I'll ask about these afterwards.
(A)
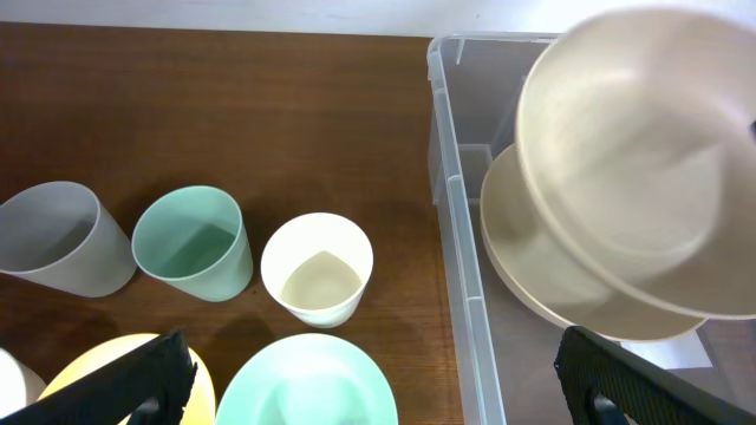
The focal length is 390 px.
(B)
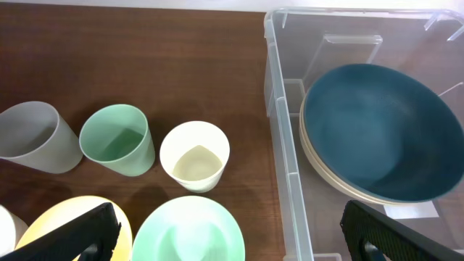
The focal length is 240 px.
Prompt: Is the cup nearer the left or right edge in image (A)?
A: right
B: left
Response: B

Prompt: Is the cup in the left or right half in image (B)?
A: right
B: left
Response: B

